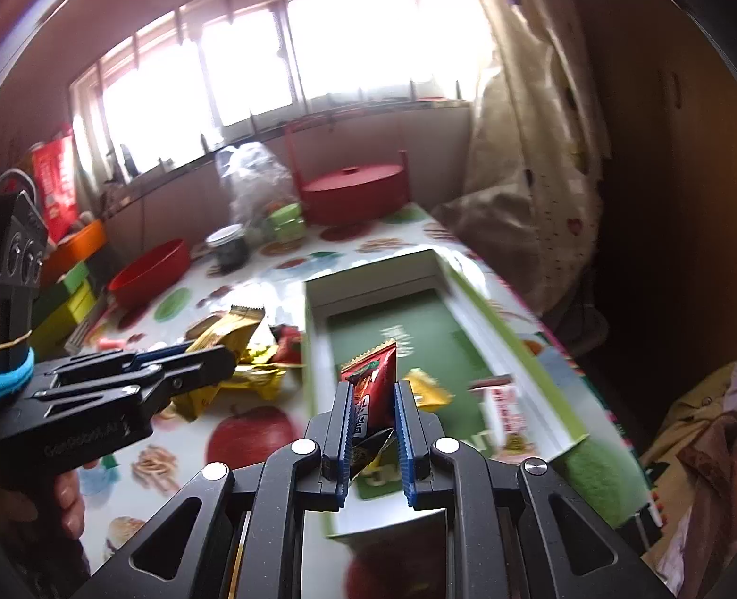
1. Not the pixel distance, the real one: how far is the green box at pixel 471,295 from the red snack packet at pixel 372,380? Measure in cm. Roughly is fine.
~16 cm
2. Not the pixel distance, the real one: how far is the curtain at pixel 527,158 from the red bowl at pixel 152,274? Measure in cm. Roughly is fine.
~81 cm
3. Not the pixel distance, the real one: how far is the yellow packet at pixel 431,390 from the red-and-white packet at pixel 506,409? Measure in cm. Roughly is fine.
~5 cm
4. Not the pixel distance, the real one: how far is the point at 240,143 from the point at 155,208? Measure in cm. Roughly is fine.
~30 cm
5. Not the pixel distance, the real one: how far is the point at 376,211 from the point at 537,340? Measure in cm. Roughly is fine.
~39 cm
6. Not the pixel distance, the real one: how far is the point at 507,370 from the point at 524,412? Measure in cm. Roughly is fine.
~4 cm
